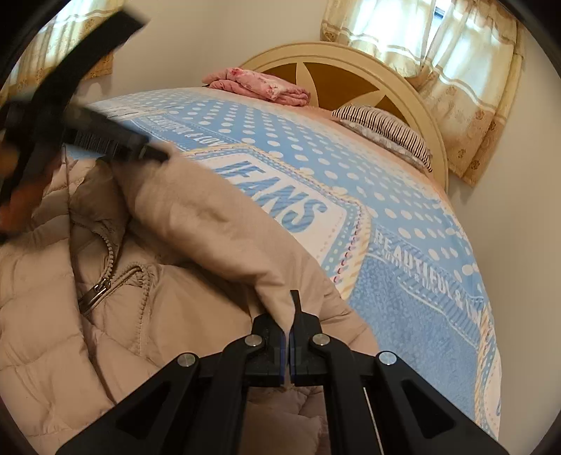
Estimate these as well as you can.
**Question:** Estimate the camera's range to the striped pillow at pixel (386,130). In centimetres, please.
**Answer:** Its depth is about 95.4 centimetres.

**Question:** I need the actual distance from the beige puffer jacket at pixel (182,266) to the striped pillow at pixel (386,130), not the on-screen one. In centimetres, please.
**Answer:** Approximately 120.0 centimetres.

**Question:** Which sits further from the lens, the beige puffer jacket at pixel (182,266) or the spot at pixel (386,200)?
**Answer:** I think the spot at pixel (386,200).

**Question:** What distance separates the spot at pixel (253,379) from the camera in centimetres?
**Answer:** Roughly 6.4 centimetres.

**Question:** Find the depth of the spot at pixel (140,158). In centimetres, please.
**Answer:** I'd estimate 12.4 centimetres.

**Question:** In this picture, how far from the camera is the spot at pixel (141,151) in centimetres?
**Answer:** I'd say 12.1 centimetres.

